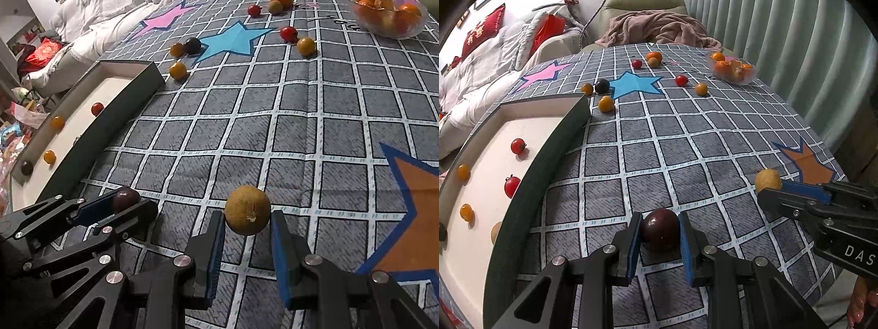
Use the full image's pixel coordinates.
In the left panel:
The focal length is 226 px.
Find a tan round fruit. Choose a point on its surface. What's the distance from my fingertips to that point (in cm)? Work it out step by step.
Where the fingertips would meet: pixel (248, 224), depth ≈ 12.9 cm
Tan round fruit: pixel (247, 210), depth ≈ 10.9 cm
Forward = object depth - fingertip depth = 10.9 - 12.9 = -2.0 cm
Right of the fingertips ≈ 0.0 cm
Down from the fingertips ≈ -1.3 cm
Total distance = √(forward² + right² + down²) = √((-2.0)² + 0.0² + (-1.3)²) = 2.4 cm
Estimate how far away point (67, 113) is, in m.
0.32
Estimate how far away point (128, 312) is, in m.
0.05
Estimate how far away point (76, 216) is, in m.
0.13
